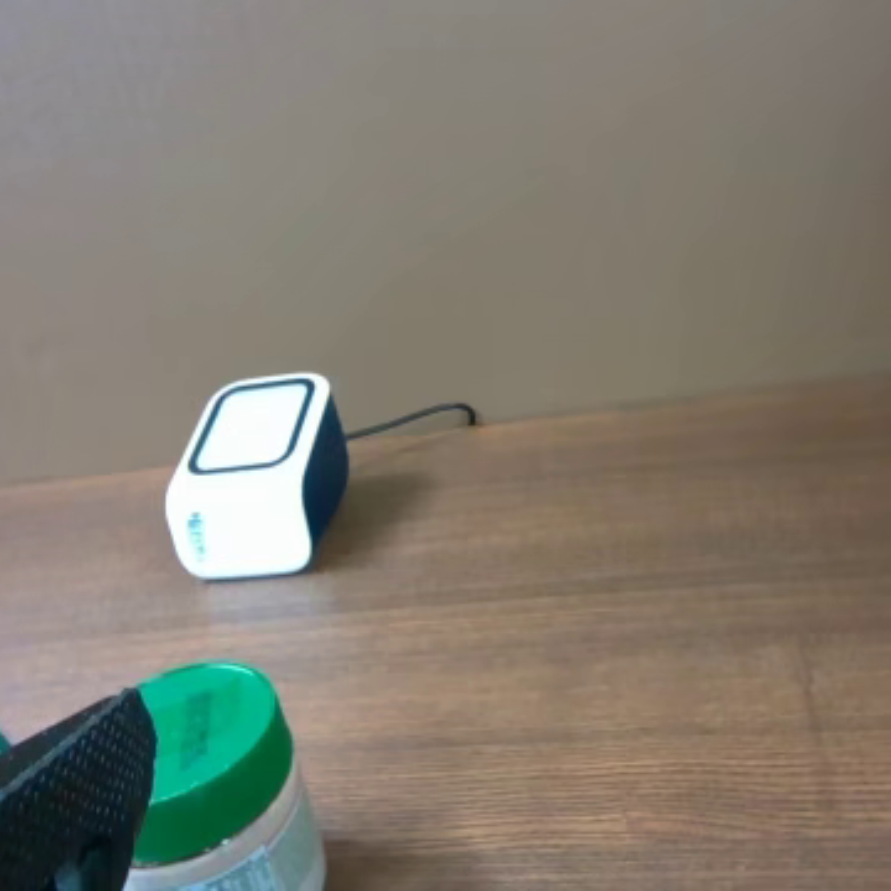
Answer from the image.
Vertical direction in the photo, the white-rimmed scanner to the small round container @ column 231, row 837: down.
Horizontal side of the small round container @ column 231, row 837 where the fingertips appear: right
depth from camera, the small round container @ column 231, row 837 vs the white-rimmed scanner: closer
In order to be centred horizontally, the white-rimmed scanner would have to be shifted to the right.
